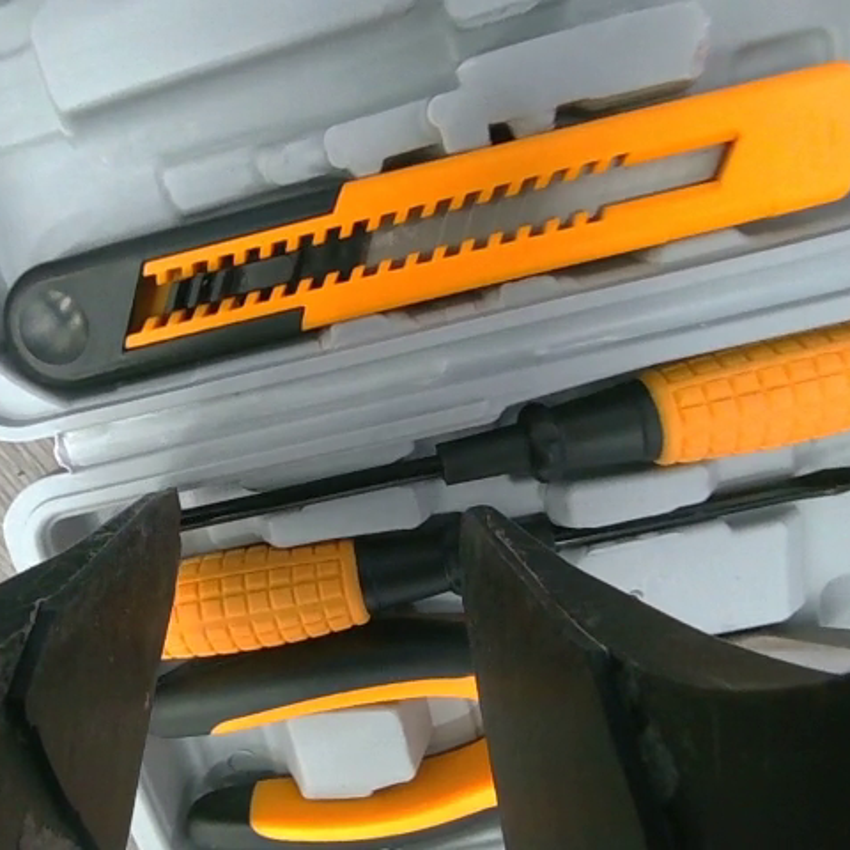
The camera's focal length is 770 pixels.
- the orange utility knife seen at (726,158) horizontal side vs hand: Right
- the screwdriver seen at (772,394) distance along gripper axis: 1.1 centimeters
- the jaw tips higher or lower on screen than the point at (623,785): Higher
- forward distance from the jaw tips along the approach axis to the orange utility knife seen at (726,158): 3.5 centimeters
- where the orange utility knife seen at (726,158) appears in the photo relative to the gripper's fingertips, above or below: Above
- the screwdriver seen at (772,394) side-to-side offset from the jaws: Right: 8.4 centimeters
